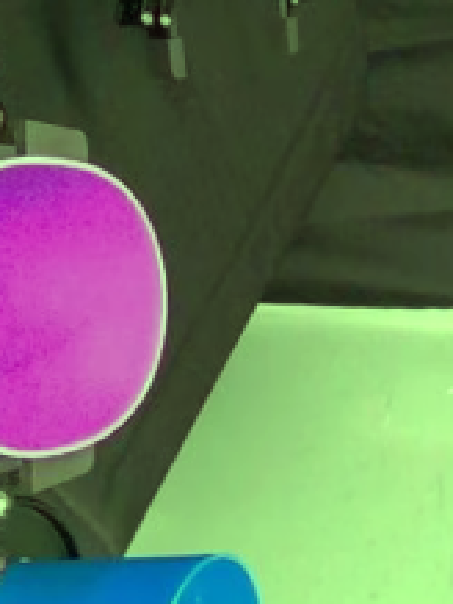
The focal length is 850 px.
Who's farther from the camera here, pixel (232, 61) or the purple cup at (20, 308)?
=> pixel (232, 61)
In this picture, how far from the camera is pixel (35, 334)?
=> 176 mm
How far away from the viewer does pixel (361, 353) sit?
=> 1019 mm
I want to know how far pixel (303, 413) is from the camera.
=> 978 mm
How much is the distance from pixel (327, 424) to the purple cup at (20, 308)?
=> 800 mm
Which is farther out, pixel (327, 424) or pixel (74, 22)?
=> pixel (327, 424)
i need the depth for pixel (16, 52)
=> 436 mm
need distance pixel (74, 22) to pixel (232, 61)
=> 183 mm
